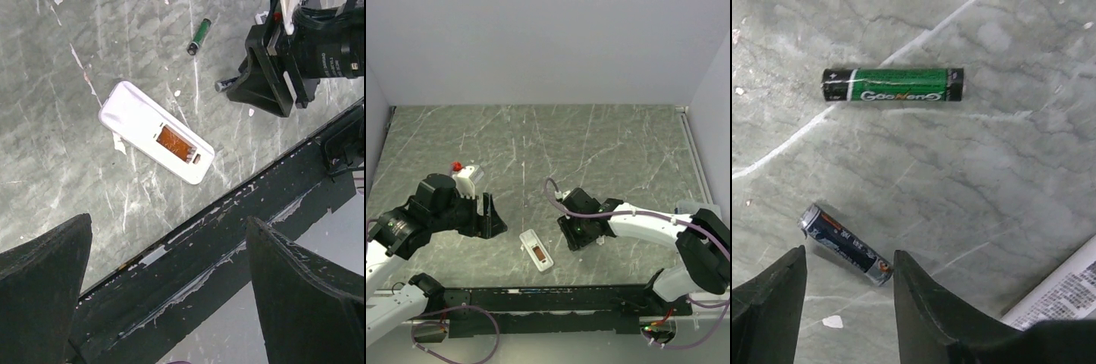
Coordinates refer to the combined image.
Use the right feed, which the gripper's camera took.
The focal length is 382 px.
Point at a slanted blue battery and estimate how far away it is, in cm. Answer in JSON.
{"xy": [848, 243], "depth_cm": 14.9}
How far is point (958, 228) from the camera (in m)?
0.144
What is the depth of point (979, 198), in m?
0.137
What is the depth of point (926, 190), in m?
0.138
